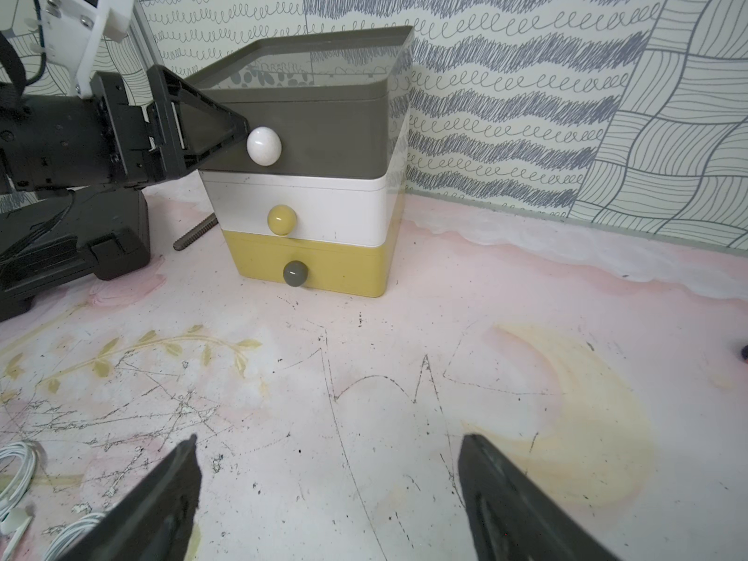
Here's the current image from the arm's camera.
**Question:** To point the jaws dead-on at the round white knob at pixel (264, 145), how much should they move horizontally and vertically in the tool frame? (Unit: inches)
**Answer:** Left: 2.1 inches, up: 2.4 inches

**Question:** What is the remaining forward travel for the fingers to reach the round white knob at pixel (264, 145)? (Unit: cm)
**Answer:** ~21.1 centimeters

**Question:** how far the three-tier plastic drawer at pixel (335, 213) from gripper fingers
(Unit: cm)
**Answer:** ~23.5 centimeters

